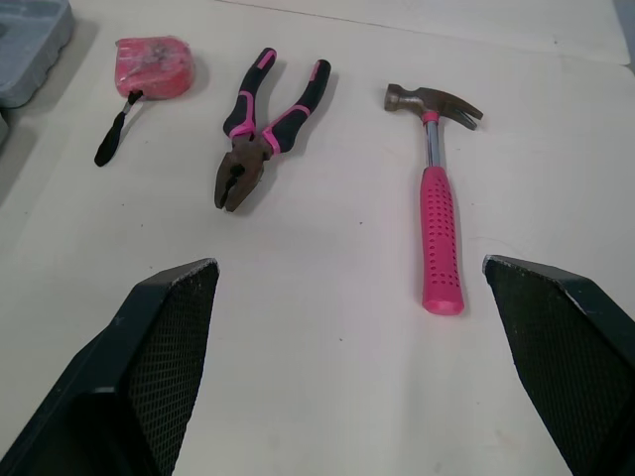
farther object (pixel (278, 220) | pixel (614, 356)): Pixel (278, 220).
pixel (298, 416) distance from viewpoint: 8 in.
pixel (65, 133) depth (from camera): 11 in.
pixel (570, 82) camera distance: 13 in.
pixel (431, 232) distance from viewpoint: 10 in.
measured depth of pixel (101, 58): 12 in.
